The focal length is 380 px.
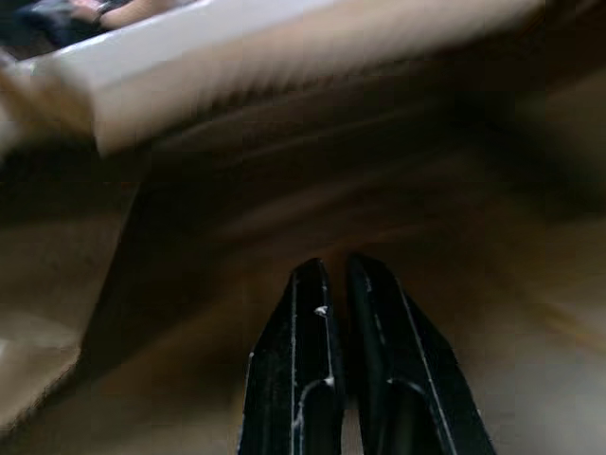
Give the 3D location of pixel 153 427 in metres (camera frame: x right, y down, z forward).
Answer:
(-0.033, 0.046, 0.085)

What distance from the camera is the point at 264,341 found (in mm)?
70

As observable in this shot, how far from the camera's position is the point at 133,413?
0.286ft

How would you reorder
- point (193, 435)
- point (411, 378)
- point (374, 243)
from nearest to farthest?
point (411, 378) → point (193, 435) → point (374, 243)

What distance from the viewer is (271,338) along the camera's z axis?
69 millimetres

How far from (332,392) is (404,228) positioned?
2.65 inches

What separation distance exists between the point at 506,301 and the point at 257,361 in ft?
0.218

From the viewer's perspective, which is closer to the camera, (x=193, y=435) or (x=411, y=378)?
(x=411, y=378)

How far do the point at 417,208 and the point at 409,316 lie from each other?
57 mm

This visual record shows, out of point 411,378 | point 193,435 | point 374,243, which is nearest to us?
point 411,378

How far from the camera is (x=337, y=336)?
0.069m

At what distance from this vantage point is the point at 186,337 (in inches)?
3.97

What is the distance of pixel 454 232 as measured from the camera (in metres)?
0.112

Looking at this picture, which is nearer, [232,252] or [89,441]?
[89,441]

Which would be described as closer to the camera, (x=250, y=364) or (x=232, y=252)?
(x=250, y=364)

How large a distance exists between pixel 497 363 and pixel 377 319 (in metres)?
0.039

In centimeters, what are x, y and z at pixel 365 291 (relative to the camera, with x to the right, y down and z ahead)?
(1.4, 1.3, 7.7)

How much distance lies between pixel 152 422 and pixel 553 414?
8.8cm

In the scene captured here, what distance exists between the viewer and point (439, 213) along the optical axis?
0.117 m

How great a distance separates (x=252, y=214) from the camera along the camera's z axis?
0.423 feet

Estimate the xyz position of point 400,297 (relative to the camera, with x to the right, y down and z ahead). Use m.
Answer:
(0.021, 0.014, 0.076)

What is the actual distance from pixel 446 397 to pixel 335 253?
0.200ft

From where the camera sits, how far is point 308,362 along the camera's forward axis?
63 millimetres
